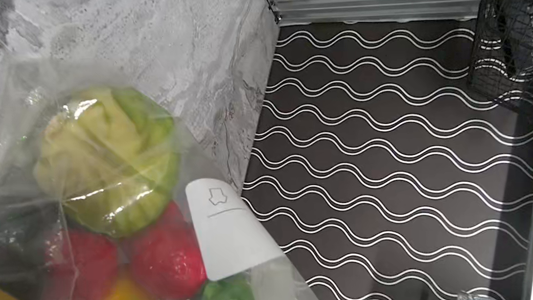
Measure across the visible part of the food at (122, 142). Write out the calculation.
Actual size ~ 8.9 cm
Endpoints: (71, 217), (151, 100)
Apparent size = sqrt((151 - 71)**2 + (217 - 100)**2) = 142 px
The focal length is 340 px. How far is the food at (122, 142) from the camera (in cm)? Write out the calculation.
Distance from the camera = focal length * actual size / apparent size = 340 * 8.9 / 142 = 21.3 cm
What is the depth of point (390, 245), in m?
0.487
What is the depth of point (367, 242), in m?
0.499
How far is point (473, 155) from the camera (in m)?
0.468
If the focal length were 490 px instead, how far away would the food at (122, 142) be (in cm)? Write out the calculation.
Distance from the camera = focal length * actual size / apparent size = 490 * 8.9 / 142 = 30.7 cm
